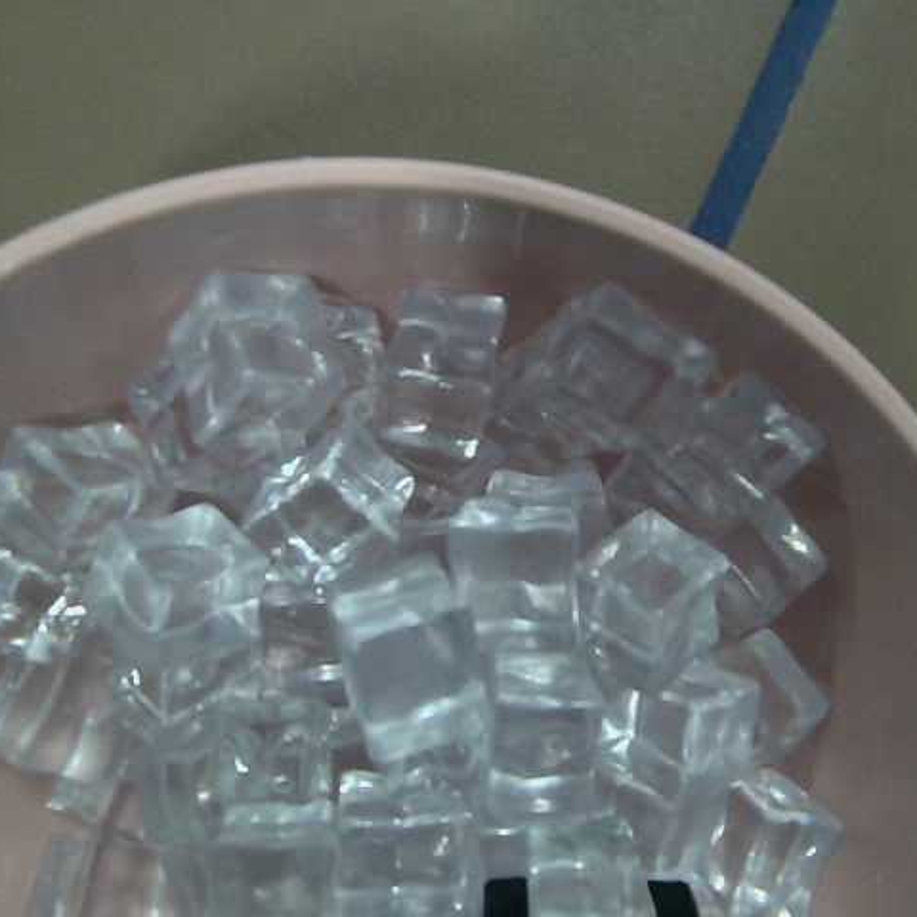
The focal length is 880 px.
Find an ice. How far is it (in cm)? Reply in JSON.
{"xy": [62, 482], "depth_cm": 15.7}
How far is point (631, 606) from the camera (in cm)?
15.6
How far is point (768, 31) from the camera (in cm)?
20.6
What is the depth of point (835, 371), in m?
0.121
